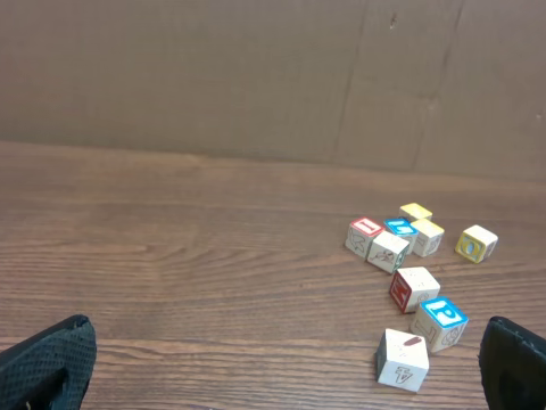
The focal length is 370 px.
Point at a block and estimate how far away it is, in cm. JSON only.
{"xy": [403, 365], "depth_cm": 26.3}
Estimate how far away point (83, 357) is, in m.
0.081
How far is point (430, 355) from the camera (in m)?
0.305
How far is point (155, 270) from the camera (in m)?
0.355
